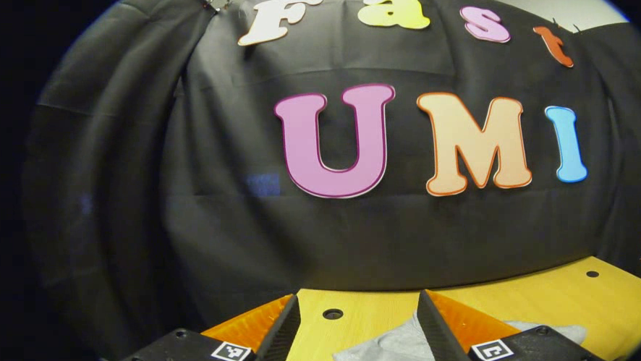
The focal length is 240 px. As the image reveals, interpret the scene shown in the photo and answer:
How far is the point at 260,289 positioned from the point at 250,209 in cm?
25.7

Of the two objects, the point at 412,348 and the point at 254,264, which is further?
the point at 254,264

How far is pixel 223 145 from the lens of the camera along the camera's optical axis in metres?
0.55

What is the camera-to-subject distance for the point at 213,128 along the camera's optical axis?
54.6 centimetres

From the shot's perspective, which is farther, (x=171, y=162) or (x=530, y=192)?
(x=171, y=162)

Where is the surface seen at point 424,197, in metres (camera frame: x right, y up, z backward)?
(0.236, -0.042, -0.488)

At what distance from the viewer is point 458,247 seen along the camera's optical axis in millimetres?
473

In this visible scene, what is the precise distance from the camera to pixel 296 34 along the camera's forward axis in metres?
0.52

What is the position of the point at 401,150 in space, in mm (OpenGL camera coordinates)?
(178, 78, -492)

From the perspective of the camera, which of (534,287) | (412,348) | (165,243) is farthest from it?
(165,243)

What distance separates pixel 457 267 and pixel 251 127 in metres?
0.66

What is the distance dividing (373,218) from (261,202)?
0.27m

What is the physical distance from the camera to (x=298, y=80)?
51.5 cm

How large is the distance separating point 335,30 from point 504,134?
54.4 cm

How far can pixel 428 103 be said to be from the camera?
0.47m

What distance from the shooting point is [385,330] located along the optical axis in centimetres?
40.3

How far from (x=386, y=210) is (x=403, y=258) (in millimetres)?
149

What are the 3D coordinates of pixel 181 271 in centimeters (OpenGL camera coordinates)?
(-44.8, -30.4, -57.7)

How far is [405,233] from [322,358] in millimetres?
373

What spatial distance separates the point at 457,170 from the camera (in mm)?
467

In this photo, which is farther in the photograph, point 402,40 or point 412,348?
point 402,40

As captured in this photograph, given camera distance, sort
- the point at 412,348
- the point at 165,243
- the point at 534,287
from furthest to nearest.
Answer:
the point at 165,243
the point at 534,287
the point at 412,348

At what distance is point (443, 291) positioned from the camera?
0.51 meters
